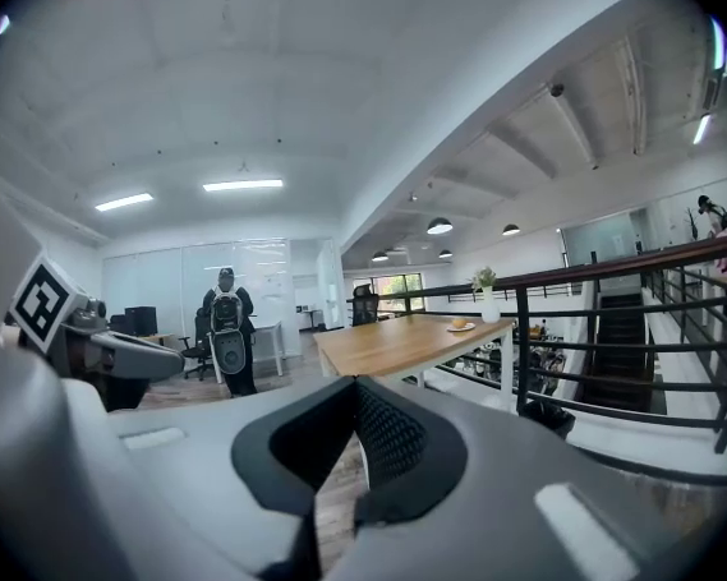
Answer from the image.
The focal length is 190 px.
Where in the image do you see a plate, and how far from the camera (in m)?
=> (461,327), 0.97 m
